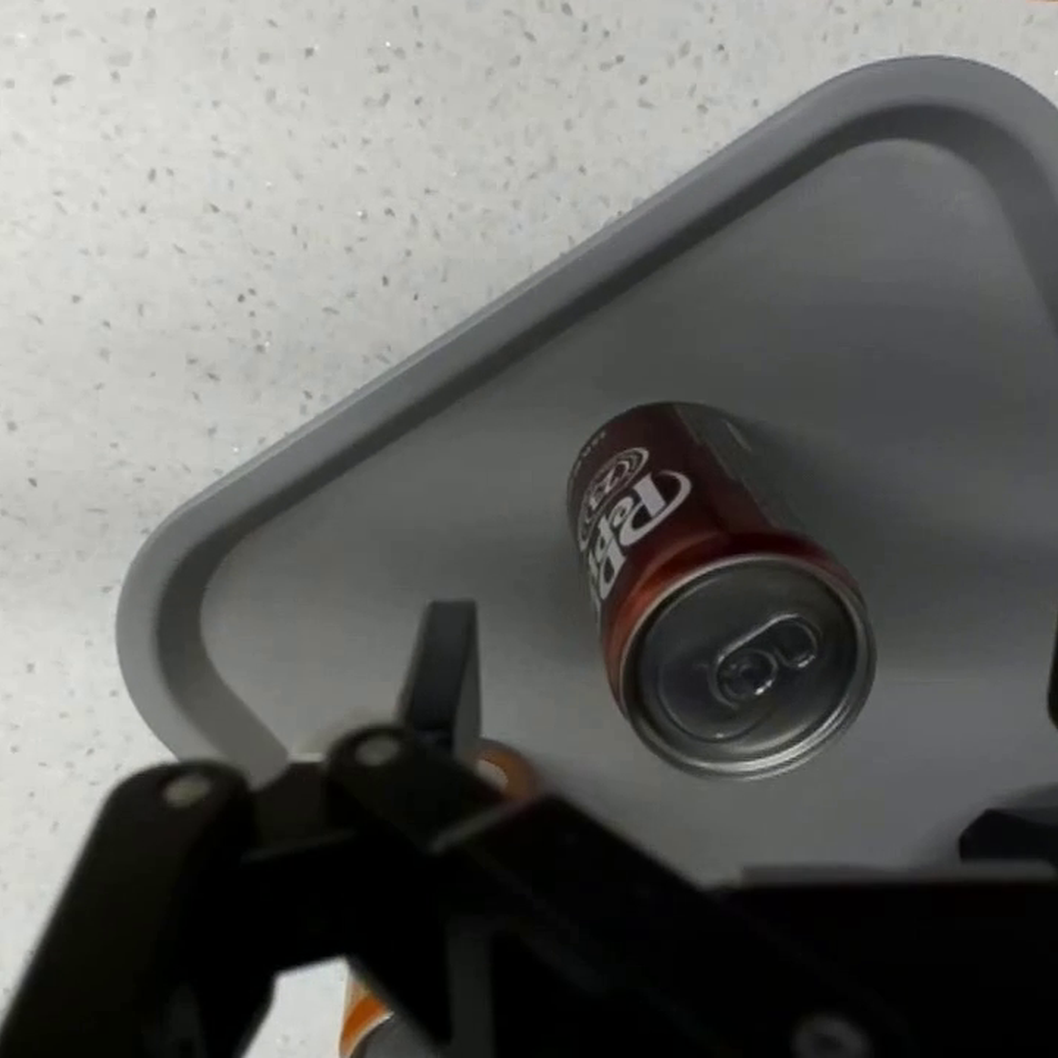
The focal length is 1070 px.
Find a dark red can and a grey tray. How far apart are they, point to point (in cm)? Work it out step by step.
Dark red can: pixel (728, 600), depth ≈ 21.7 cm
Grey tray: pixel (866, 288), depth ≈ 30.1 cm
Offset in the image plane ≈ 9.6 cm
Depth offset = 30.1 - 21.7 = 8.4 cm
Total distance = √(offset in the image plane² + depth offset²) = √(9.6² + 8.4²) = 12.8 cm
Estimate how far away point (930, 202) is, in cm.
29.3
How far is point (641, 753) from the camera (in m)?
0.355
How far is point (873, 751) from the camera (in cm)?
36.3
